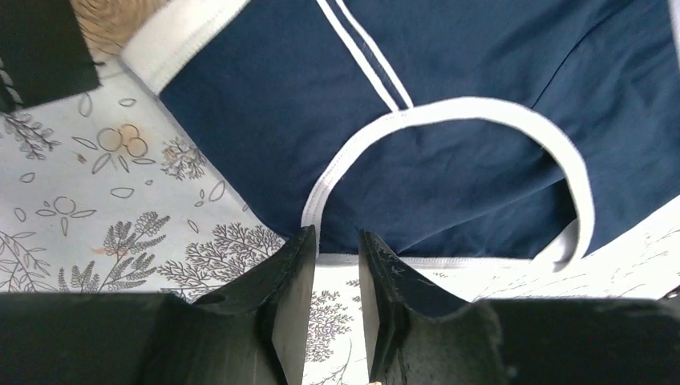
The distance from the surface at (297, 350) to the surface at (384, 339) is 3.9 cm.
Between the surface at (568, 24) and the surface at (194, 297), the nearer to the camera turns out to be the surface at (568, 24).
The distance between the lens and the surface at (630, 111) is 15.2 cm.
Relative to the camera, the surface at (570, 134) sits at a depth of 15.5 cm.
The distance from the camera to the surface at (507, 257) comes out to 18.3 cm.
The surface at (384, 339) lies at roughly 7.1 cm from the camera.
